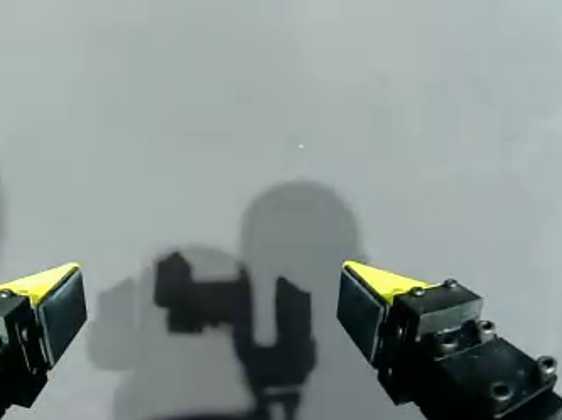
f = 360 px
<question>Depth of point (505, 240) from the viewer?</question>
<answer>9.3 inches.</answer>
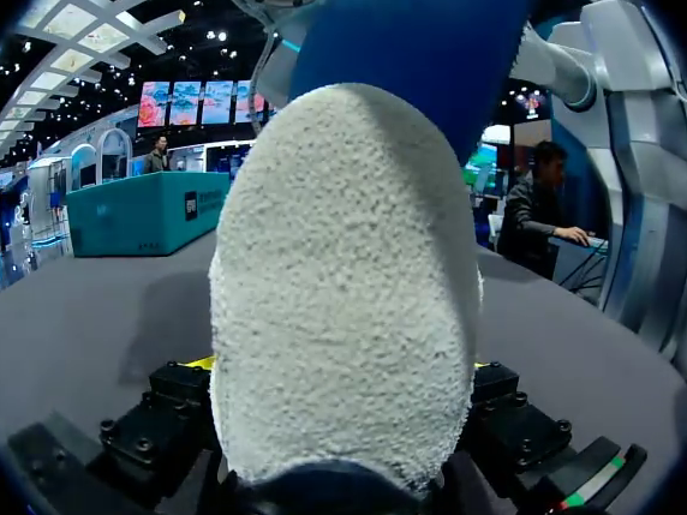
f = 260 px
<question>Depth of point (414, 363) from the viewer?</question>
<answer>1.8 inches.</answer>
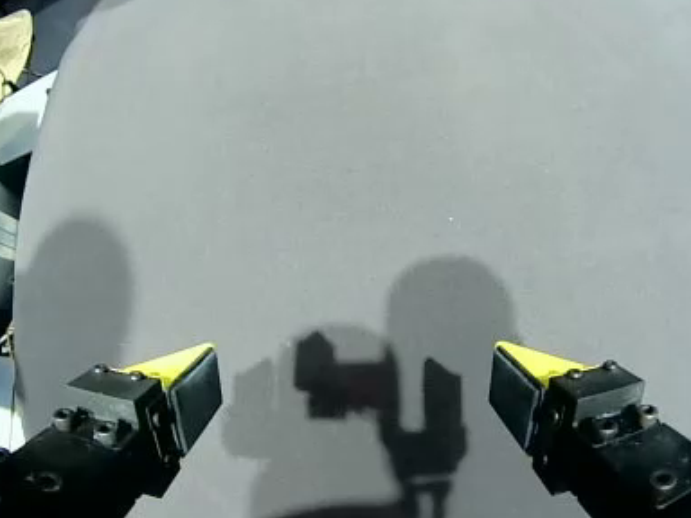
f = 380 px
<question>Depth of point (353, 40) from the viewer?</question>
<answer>10.3 inches.</answer>
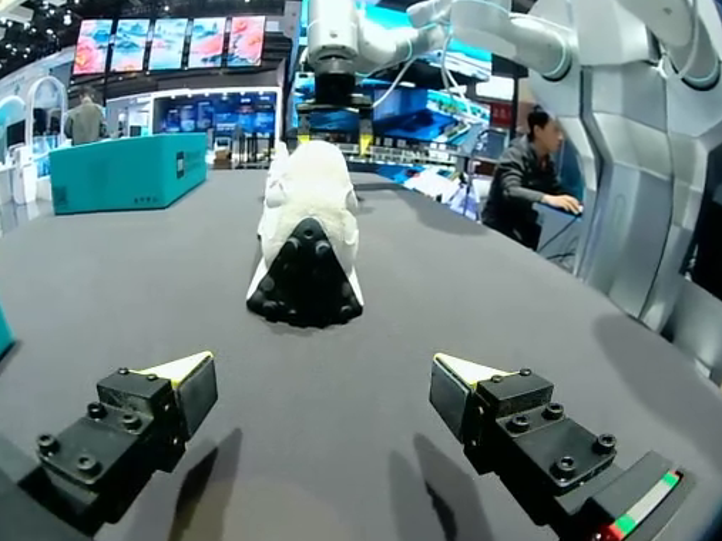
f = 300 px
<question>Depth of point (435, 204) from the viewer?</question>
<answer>27.7 inches.</answer>
